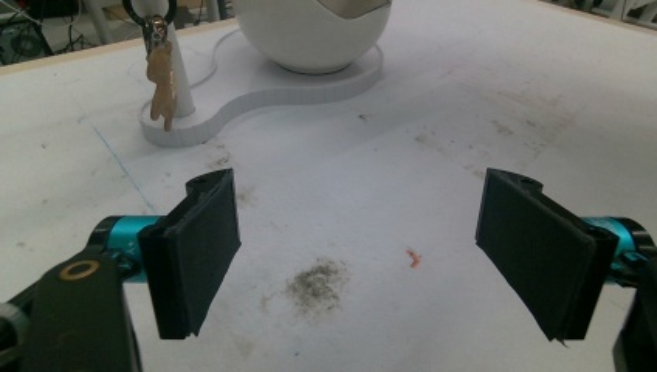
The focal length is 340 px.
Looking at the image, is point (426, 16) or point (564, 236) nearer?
point (564, 236)

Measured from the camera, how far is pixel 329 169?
0.233 meters

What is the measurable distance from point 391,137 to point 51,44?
2.201 m

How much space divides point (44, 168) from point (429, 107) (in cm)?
29.7

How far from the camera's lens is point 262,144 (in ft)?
0.816

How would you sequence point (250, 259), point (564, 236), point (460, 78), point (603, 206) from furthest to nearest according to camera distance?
point (460, 78) > point (603, 206) > point (250, 259) > point (564, 236)

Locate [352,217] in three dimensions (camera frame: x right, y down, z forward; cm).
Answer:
(1.4, 1.9, 20.3)

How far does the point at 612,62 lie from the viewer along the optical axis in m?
0.414

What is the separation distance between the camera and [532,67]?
387 millimetres

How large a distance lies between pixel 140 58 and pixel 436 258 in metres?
0.345

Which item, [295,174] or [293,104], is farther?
[293,104]

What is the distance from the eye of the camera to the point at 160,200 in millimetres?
204

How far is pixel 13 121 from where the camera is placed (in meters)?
0.255

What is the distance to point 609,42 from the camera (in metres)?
0.468

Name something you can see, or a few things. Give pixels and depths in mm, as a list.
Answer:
- tan fob (161,86): 200 mm

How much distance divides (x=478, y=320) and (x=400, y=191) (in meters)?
0.090

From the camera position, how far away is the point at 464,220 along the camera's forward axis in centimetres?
20.6

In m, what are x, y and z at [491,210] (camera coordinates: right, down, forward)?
(0.050, 0.007, 0.103)
